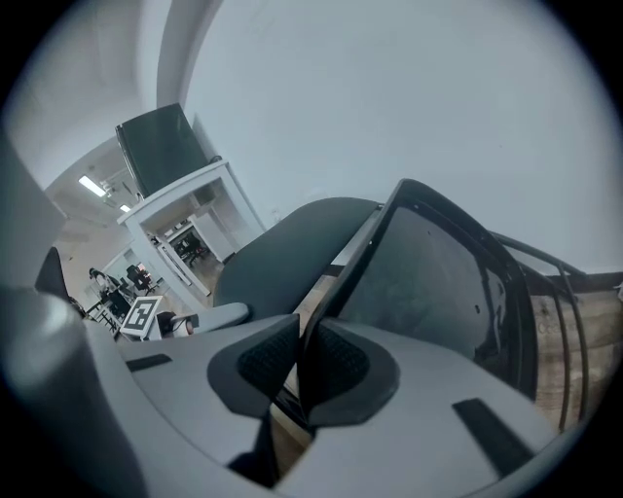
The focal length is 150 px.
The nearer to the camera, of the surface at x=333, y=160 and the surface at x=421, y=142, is the surface at x=421, y=142.
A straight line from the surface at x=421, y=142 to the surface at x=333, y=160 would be 22.7 centimetres long.
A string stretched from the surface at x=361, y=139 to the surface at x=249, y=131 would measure 44.2 centimetres.
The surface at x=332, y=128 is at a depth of 31.9 centimetres.
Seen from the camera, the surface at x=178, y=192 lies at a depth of 52.1 centimetres.
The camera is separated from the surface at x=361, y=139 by 29.8 centimetres.
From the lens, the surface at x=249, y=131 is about 46.7 centimetres away.
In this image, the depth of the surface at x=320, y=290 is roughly 69.0 centimetres.
